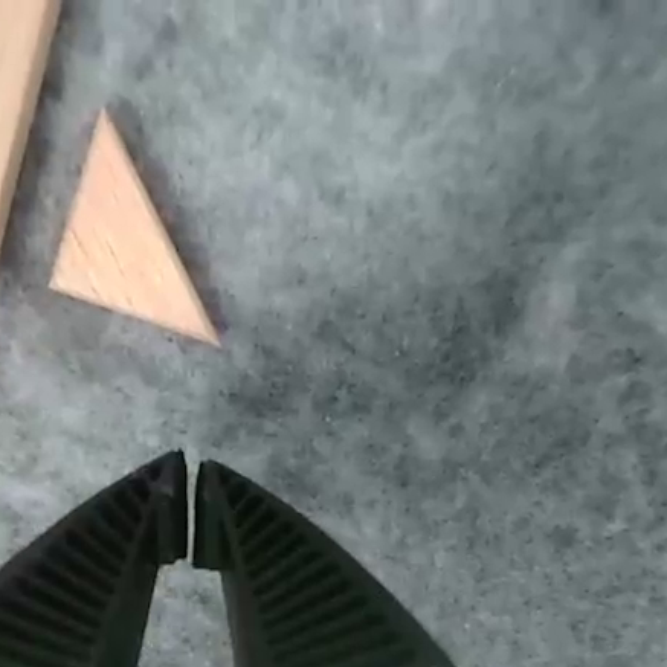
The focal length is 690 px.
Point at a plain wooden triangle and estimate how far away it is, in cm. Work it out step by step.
Location: (125, 244)
Opposite edges: (50, 281), (162, 226)
Size in pixels = sqrt((162 - 50)^2 + (281 - 226)^2) = 125 px
Physical size: about 2.4 cm
Depth = focal length * physical size / size in pixels = 690 * 2.4 / 125 = 13.2 cm
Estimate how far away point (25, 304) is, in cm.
13.8
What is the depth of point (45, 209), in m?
0.135
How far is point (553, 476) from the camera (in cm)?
14.6
